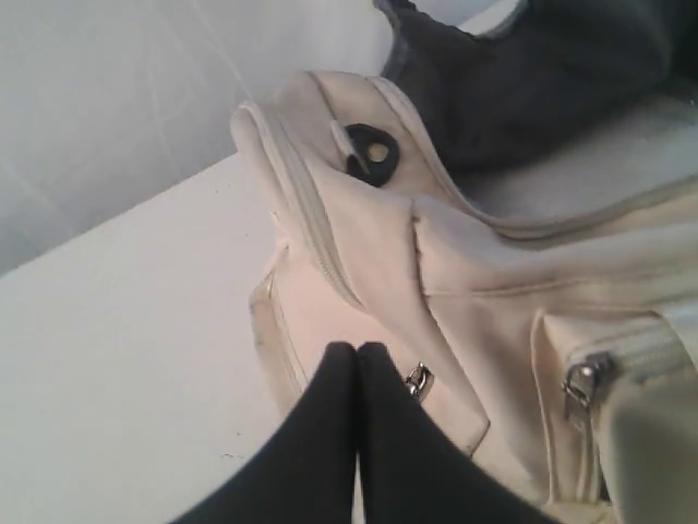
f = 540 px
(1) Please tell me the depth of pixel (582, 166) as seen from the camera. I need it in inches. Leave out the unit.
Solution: 15.1
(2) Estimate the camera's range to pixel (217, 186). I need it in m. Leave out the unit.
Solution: 0.664
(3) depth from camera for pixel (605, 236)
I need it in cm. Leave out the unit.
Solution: 19.8
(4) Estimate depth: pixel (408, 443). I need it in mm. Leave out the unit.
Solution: 77
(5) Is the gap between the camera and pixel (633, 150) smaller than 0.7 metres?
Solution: Yes.
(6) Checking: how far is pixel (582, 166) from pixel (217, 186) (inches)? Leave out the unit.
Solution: 17.0
